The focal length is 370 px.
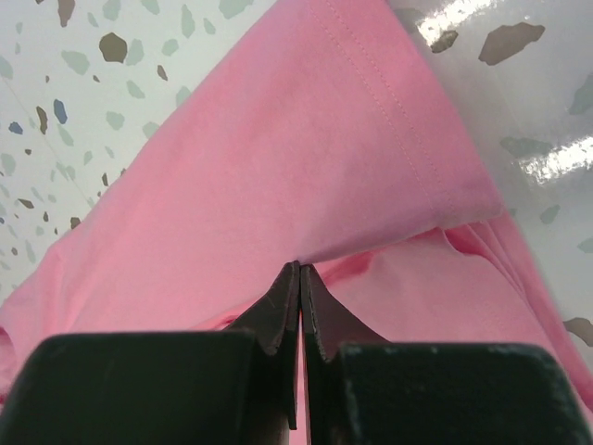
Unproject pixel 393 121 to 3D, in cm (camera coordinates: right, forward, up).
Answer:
(3.7, 15.1, 4.4)

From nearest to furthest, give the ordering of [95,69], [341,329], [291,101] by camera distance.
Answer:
[341,329] < [291,101] < [95,69]

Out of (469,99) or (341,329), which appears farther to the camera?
(469,99)

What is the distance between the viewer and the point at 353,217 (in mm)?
165

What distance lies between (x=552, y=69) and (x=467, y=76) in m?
0.028

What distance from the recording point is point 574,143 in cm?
13.6

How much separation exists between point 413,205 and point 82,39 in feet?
0.695

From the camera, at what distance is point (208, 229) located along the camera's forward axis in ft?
0.672

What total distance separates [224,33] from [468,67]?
11.3 centimetres

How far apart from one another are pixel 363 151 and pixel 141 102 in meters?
0.139

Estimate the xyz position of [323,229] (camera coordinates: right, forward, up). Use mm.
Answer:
(9, 171, -1)

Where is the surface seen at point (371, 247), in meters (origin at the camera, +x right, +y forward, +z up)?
(0.031, 0.167, -0.009)

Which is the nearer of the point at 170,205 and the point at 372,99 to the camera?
the point at 372,99

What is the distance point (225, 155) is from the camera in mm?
186

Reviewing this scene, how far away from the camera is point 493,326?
0.548 ft

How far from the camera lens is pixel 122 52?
204 mm

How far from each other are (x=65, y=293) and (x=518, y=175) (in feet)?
1.037

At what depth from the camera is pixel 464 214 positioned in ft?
0.498

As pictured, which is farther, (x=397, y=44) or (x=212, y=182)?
(x=212, y=182)

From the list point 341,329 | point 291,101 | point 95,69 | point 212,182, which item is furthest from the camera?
point 95,69

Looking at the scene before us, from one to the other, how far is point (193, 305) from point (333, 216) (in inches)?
4.50

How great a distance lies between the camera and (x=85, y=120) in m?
0.236

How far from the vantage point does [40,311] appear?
0.319 m
